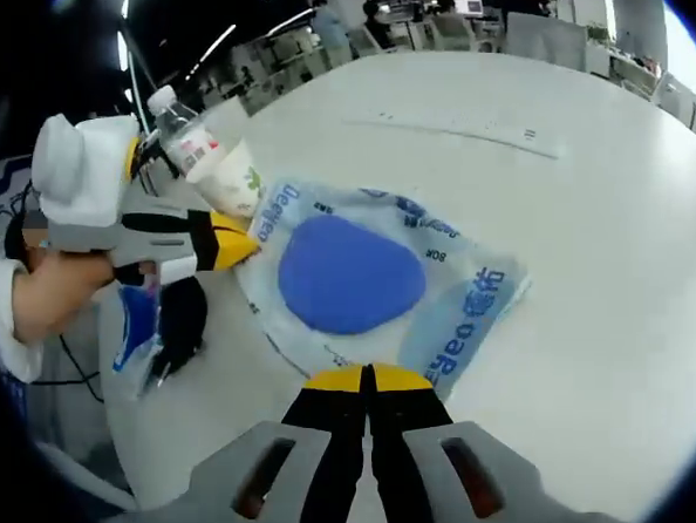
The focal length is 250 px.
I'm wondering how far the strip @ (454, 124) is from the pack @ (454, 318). Around 23.6 centimetres.
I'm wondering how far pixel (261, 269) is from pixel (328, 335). Around 8.6 centimetres.
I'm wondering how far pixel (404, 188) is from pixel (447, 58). Around 61.3 centimetres.
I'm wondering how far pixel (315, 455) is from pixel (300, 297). Around 11.3 centimetres.
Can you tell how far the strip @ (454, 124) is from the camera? The depth is 23.9 centimetres.
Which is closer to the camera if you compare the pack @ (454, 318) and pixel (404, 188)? the pack @ (454, 318)
